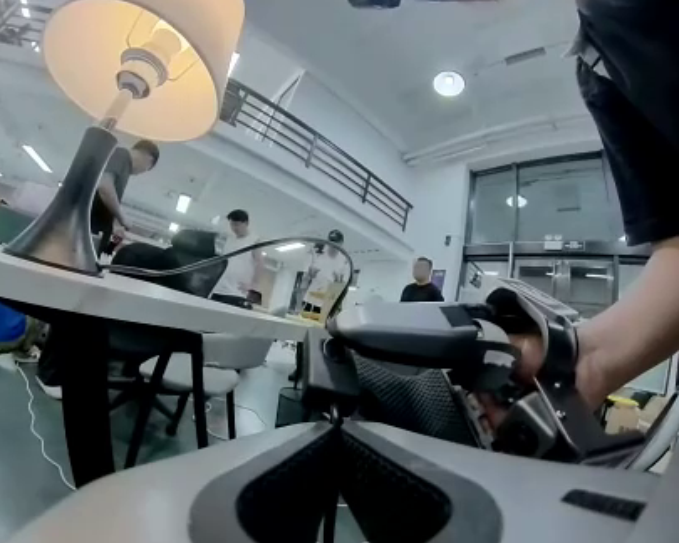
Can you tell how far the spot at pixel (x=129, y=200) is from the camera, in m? 3.328 metres.
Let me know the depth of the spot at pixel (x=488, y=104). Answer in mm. 3840 millimetres.
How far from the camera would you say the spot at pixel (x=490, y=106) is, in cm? 385.4 centimetres.
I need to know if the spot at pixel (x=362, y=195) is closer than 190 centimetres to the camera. No.
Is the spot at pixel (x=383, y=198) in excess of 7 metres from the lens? No.
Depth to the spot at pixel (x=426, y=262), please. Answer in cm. 264.1 centimetres.
